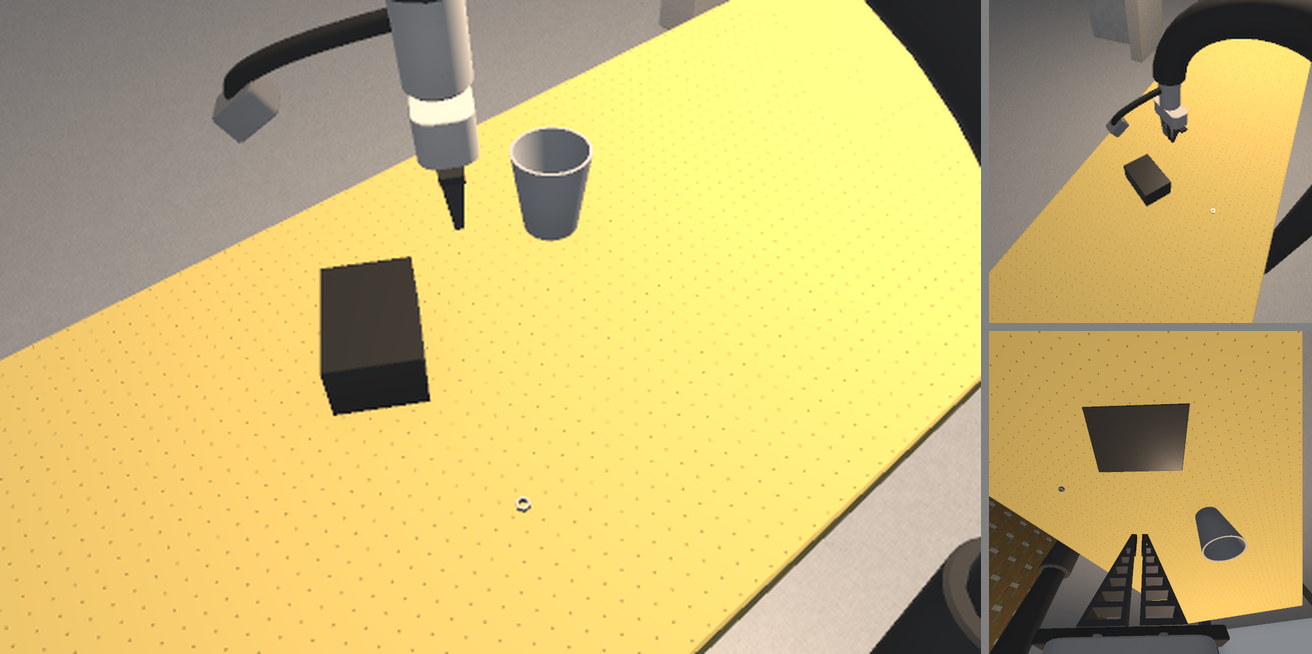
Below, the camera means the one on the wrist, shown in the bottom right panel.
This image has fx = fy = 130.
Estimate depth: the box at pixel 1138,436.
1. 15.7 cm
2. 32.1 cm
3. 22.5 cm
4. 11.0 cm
1
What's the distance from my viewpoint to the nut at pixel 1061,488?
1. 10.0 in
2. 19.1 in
1
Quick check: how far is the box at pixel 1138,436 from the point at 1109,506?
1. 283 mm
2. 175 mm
2
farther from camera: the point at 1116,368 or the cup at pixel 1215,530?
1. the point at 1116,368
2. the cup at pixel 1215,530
2
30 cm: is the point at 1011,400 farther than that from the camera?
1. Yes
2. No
2
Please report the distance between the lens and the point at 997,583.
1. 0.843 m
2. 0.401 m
1
